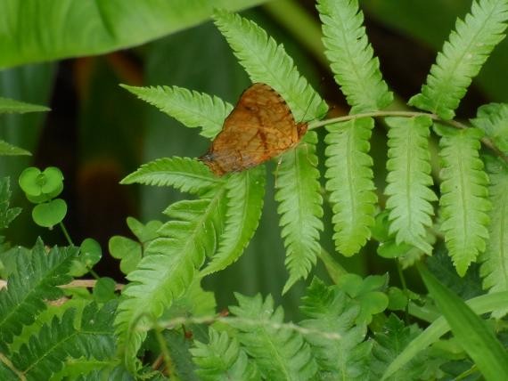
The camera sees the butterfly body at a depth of 37 centimetres.
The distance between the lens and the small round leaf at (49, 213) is 37 centimetres.
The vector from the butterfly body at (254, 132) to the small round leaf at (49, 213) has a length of 7 centimetres.
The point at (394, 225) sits 35 centimetres from the camera.
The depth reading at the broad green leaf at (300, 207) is 36 centimetres.
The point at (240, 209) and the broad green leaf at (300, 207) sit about 2 centimetres from each other.
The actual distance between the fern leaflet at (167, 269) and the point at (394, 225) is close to 7 centimetres.
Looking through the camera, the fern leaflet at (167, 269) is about 34 centimetres away.
